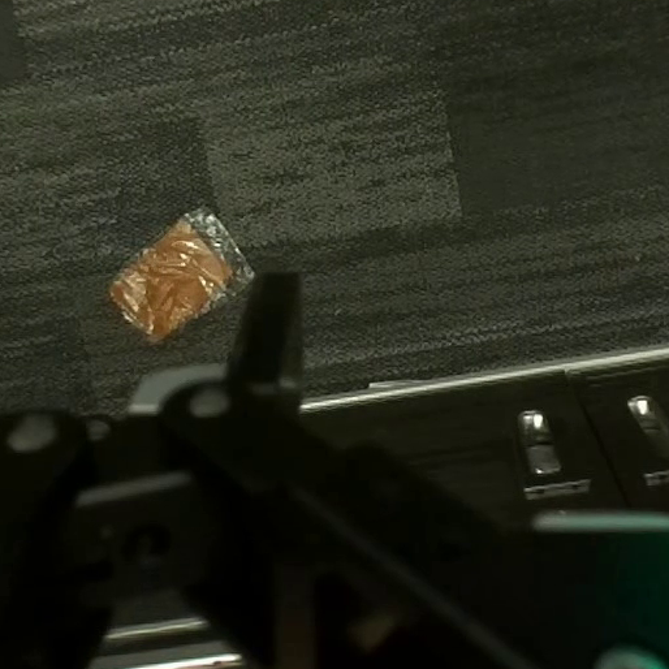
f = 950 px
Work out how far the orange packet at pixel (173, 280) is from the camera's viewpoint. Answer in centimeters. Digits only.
124.6
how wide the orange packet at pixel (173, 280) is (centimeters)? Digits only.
11.4
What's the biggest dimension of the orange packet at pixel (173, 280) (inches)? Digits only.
7.2
